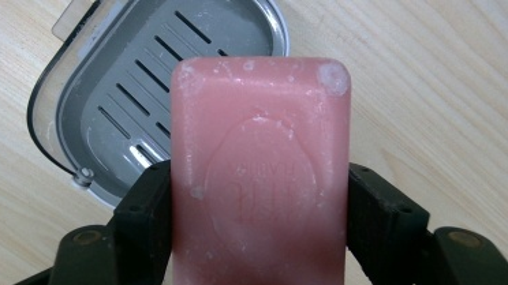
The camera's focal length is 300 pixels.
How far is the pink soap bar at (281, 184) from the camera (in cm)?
8.3
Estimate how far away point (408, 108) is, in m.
0.199
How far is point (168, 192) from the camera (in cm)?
8.4
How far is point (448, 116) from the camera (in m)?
0.201
